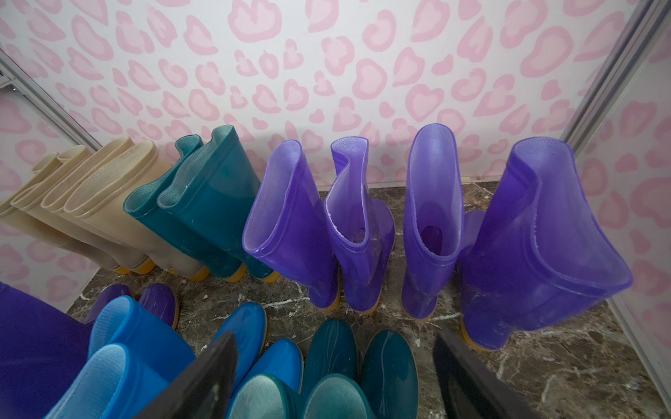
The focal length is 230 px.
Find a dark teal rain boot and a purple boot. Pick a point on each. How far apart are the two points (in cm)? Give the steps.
Dark teal rain boot: at (390, 386), depth ≈ 32.4 cm
Purple boot: at (364, 264), depth ≈ 25.1 cm
Offset across the image ≈ 17.9 cm
Depth offset = 32.4 - 25.1 = 7.3 cm
Distance = √(offset across the image² + depth offset²) = √(17.9² + 7.3²) = 19.3 cm
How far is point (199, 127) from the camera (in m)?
0.601
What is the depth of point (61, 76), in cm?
54.2
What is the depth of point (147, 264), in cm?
58.2
